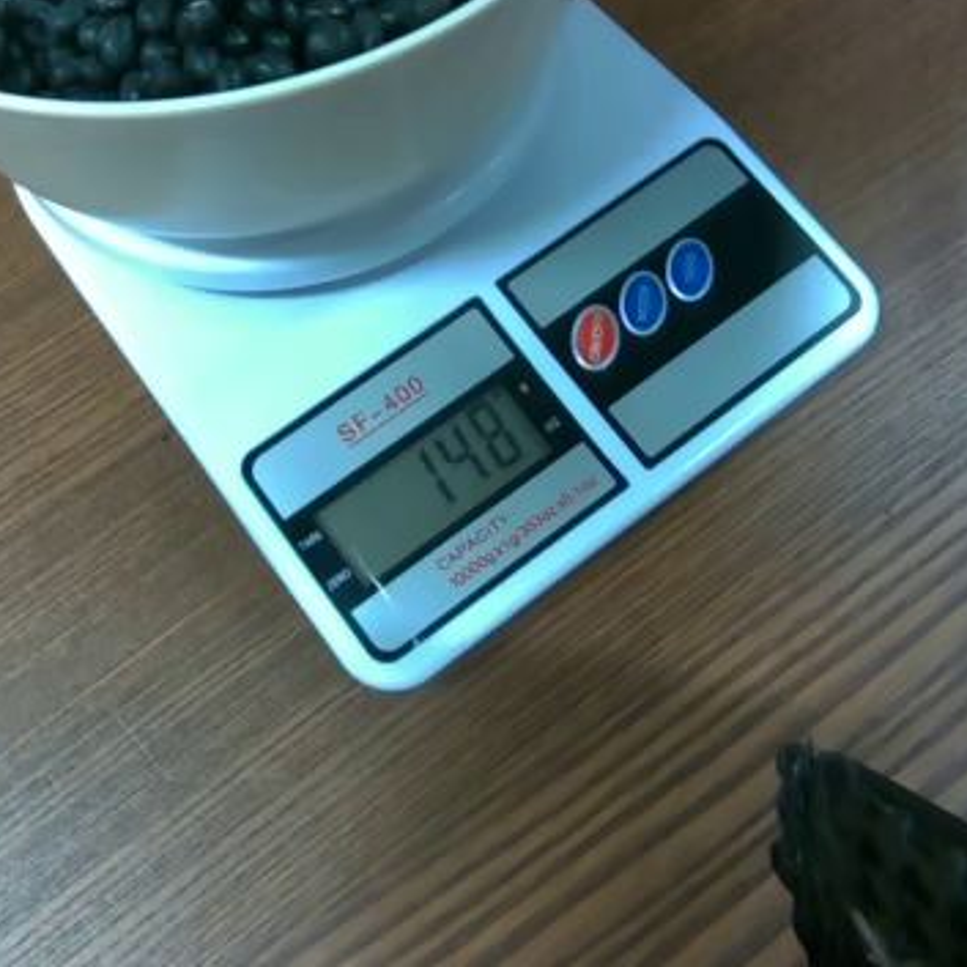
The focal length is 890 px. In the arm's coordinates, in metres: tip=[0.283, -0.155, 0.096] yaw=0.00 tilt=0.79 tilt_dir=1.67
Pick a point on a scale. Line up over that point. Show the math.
Scale: at (445, 409)
Spot straight below the gripper: (425, 787)
Error right in the image ≈ 0.006 m
Error up in the image ≈ 0.080 m
Image right, in the arm's axes = (cos(yaw), sin(yaw)) = (cos(0.00), sin(0.00)) = (1.000, 0.000)
Image up, in the arm's axes = (-sin(yaw), cos(yaw)) = (0.000, 1.000)
Move = error right · image right + error up · image up = 0.006 · (1.000, 0.000) + 0.080 · (0.000, 1.000) = (0.006, 0.080) m
Goal = tip + move = (0.283, -0.155) + (0.006, 0.080) = (0.289, -0.075) m
Length of the move = √(0.006² + 0.080²) = 0.080 m
Lined up already (within 0.02 m)? 0.080 ≥ 0.02, so no
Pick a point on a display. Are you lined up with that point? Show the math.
Display: at (469, 456)
Spot straight below the gripper: (425, 787)
Error right in the image ≈ 0.011 m
Error up in the image ≈ 0.069 m
Image right, in the arm's axes = (cos(yaw), sin(yaw)) = (cos(0.00), sin(0.00)) = (1.000, 0.000)
Image up, in the arm's axes = (-sin(yaw), cos(yaw)) = (0.000, 1.000)
Move = error right · image right + error up · image up = 0.011 · (1.000, 0.000) + 0.069 · (0.000, 1.000) = (0.011, 0.069) m
Goal = tip + move = (0.283, -0.155) + (0.011, 0.069) = (0.294, -0.086) m
Length of the move = √(0.011² + 0.069²) = 0.070 m
Lined up (within 0.02 m)? 0.070 ≥ 0.02, so no
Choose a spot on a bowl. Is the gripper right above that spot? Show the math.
Bowl: at (261, 160)
Spot straight below the gripper: (425, 787)
Error right in the image ≈ -0.022 m
Error up in the image ≈ 0.096 m
Image right, in the arm's axes = (cos(yaw), sin(yaw)) = (cos(0.00), sin(0.00)) = (1.000, 0.000)
Image up, in the arm's axes = (-sin(yaw), cos(yaw)) = (0.000, 1.000)
Move = error right · image right + error up · image up = -0.022 · (1.000, 0.000) + 0.096 · (0.000, 1.000) = (-0.022, 0.096) m
Goal = tip + move = (0.283, -0.155) + (-0.022, 0.096) = (0.261, -0.059) m
Length of the move = √((-0.022)² + 0.096²) = 0.098 m
Lined up (within 0.02 m)? 0.098 ≥ 0.02, so no
